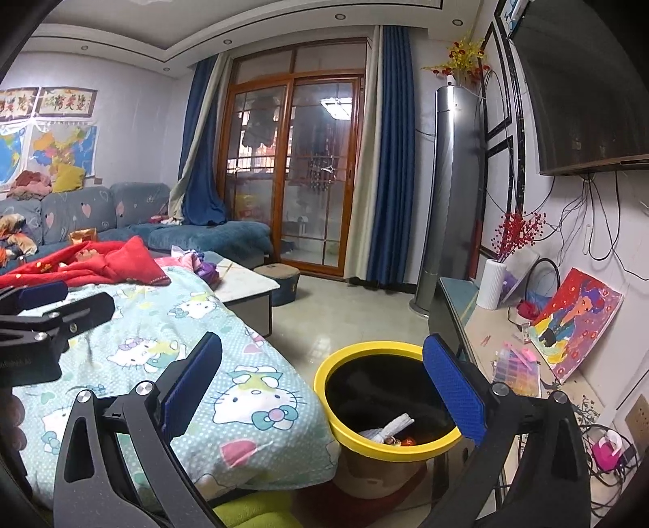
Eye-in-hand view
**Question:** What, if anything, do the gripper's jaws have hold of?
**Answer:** Nothing, as far as visible

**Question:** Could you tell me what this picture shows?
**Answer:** It shows a living room with a blue sofa, a cartoon-cat bedspread, a yellow-rimmed bin, a wall-mounted TV and wooden-framed glass doors, with dark gripper parts in the foreground.

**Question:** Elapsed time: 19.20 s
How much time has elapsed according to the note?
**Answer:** The elapsed time is 19.20 s.

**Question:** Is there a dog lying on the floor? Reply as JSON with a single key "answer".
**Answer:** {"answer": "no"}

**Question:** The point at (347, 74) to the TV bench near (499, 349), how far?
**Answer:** approximately 2.67 m

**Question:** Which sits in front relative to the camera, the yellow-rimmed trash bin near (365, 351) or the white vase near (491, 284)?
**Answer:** the yellow-rimmed trash bin

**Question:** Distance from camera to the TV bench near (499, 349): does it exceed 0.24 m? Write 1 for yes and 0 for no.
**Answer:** 1

